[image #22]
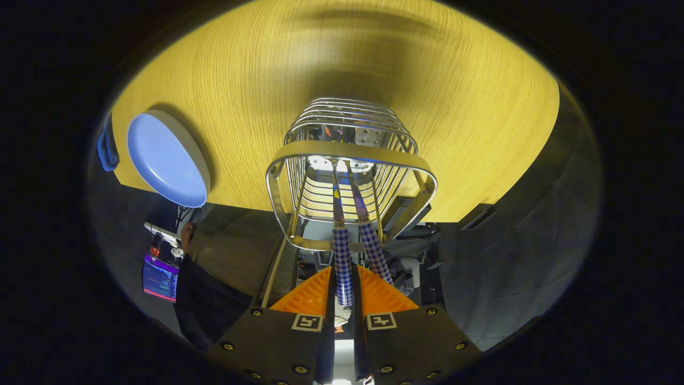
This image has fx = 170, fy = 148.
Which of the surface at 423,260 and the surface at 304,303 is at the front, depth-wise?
The surface at 304,303

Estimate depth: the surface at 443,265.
~95.7 centimetres

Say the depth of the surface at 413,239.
~103.5 centimetres

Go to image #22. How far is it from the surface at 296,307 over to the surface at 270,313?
~1.9 centimetres

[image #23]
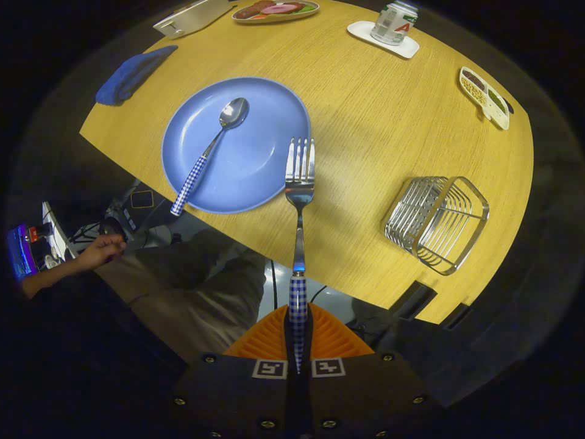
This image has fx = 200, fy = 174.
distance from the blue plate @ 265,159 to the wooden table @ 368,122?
~15.3 centimetres

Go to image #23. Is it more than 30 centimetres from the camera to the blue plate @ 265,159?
No

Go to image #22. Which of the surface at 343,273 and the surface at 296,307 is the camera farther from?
The surface at 343,273

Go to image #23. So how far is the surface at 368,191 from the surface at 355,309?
~123.5 centimetres

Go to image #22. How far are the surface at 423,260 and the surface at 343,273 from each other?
~121.8 centimetres

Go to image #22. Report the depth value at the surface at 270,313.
~6.3 centimetres

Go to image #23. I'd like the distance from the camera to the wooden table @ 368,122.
~23.2 centimetres

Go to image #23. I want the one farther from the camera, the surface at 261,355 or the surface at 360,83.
The surface at 360,83

